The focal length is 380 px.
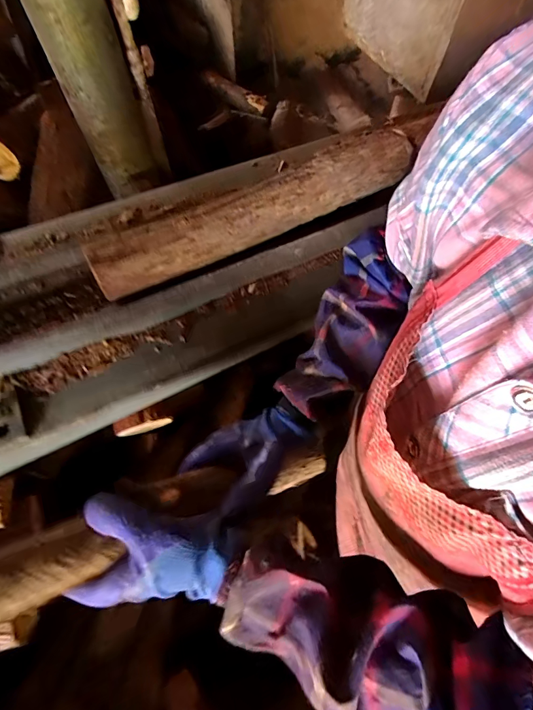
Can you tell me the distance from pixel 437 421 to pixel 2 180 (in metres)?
1.364

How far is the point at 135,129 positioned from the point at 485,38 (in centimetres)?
91.6

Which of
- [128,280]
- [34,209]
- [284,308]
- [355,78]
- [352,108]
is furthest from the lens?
[355,78]

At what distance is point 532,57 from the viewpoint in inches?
6.77

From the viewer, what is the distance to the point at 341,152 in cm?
55.8

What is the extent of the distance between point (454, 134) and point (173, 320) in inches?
16.35

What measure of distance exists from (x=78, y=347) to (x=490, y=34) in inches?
43.83

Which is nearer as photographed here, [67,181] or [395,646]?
[395,646]

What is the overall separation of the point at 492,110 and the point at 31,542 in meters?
0.454

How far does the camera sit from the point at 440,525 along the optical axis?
245 mm

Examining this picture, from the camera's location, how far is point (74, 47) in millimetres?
838

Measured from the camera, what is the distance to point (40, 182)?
1158mm

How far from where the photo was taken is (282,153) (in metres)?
0.684

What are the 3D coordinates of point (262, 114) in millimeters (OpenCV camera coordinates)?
(-15, -1375, 2035)

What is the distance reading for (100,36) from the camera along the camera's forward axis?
33.57 inches

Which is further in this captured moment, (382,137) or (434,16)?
(434,16)

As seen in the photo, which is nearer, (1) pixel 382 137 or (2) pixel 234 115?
(1) pixel 382 137

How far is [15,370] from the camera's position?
493 mm

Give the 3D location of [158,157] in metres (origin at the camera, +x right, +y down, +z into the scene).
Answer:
(-0.324, -0.615, 1.138)

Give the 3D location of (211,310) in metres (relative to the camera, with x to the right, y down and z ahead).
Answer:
(-0.075, -0.069, 0.547)

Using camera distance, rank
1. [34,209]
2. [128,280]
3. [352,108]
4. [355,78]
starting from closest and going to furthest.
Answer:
[128,280] → [34,209] → [352,108] → [355,78]

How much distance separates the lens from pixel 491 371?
19.7 centimetres

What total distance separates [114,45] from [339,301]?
0.956 meters
